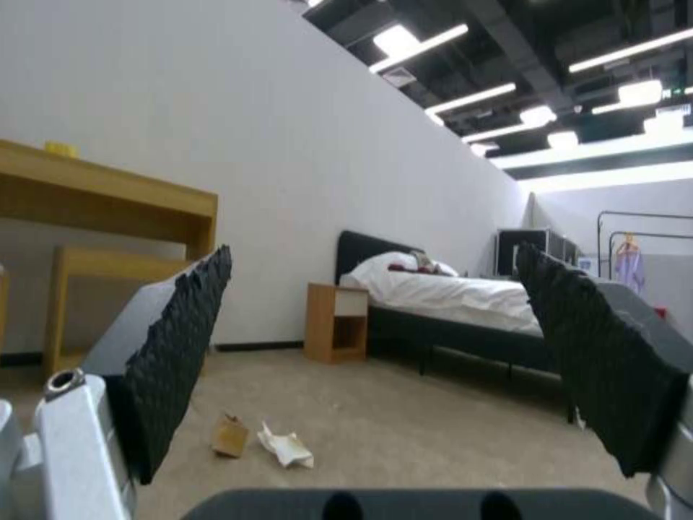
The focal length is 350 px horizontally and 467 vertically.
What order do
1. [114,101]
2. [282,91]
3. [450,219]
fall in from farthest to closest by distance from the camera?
[450,219] → [282,91] → [114,101]

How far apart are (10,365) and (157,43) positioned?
157.8 cm

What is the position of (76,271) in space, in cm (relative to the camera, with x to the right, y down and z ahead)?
(-124.3, 4.2, 158.8)

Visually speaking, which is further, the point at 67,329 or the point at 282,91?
the point at 282,91

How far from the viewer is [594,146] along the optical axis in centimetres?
664.3

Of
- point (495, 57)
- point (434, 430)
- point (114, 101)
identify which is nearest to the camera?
point (434, 430)

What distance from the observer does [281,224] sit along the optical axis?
2861mm

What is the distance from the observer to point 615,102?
19.845 feet

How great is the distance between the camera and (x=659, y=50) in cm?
524.3

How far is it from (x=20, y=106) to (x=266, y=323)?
68.65 inches

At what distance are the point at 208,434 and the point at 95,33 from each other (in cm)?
185.4

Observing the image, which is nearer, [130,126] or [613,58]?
[130,126]

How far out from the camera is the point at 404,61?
5.962 m

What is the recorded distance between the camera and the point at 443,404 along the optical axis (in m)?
1.966

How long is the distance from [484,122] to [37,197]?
7.357 meters

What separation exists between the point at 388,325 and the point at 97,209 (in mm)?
2029

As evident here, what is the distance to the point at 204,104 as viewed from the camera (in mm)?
2409

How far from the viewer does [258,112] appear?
8.794 feet

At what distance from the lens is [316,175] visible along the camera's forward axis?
3069 mm

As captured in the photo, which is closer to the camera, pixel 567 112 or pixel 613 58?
pixel 613 58

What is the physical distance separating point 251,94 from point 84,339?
163.3cm

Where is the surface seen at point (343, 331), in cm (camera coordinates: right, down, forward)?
(-3.7, 42.7, 280.2)

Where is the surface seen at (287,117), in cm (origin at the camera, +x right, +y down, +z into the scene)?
(-49.1, -87.1, 285.5)
